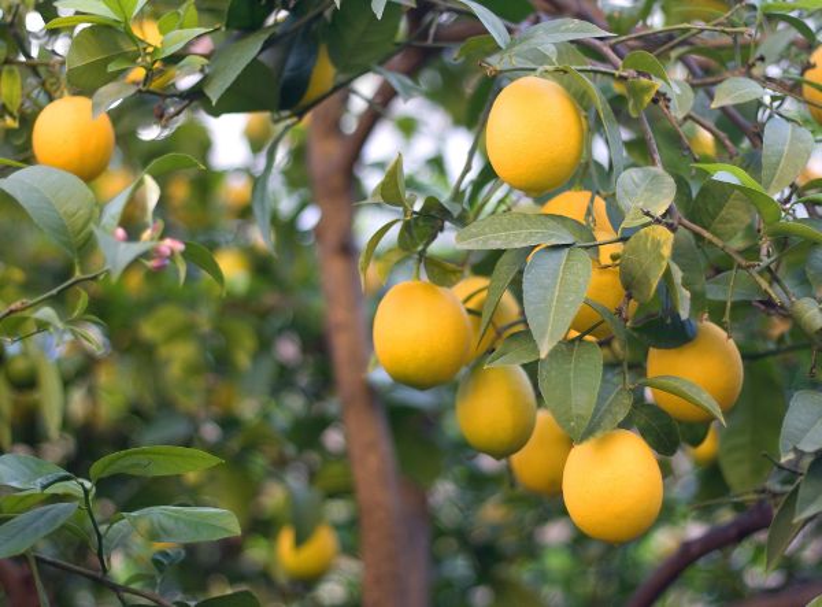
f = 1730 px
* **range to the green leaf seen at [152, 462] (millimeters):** 1093
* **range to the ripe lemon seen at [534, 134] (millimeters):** 1091
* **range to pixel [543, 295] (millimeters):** 1007
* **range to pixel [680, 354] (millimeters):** 1147
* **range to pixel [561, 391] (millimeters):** 1032
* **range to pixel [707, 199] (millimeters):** 1129
